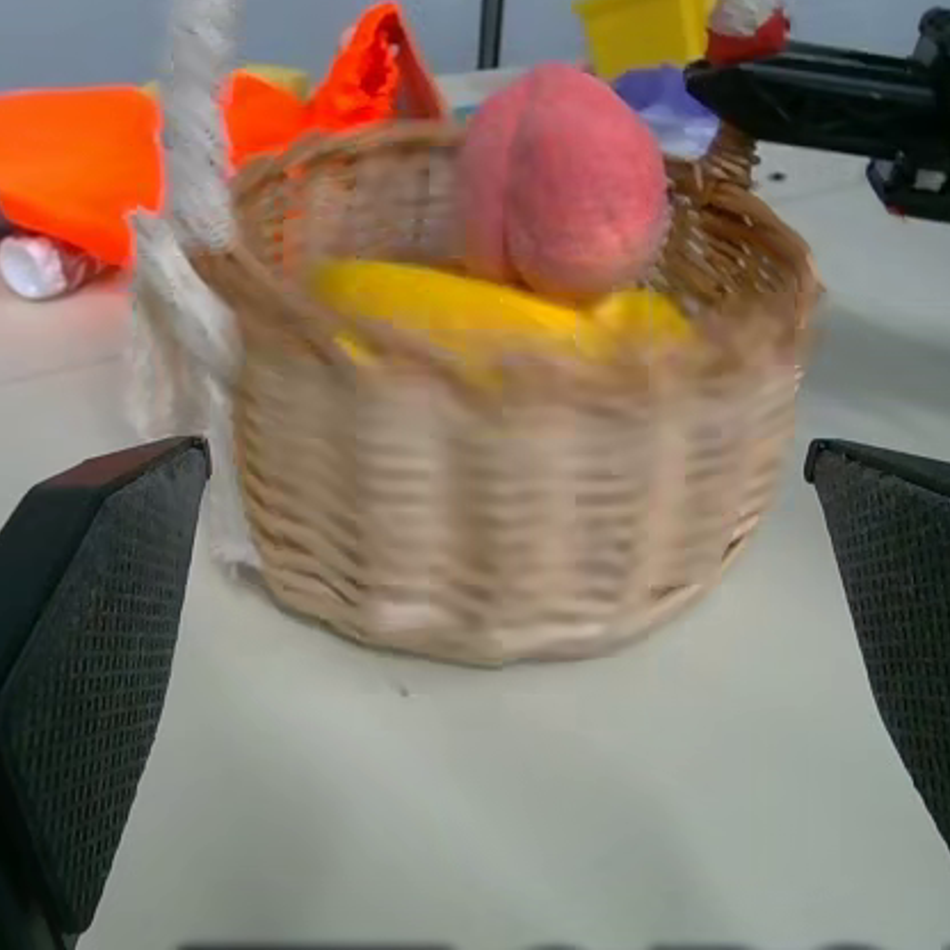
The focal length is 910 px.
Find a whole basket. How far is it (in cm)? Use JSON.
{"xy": [446, 510], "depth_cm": 22.7}
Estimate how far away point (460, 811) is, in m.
0.22
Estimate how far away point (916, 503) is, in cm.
8.2
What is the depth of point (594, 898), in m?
0.20
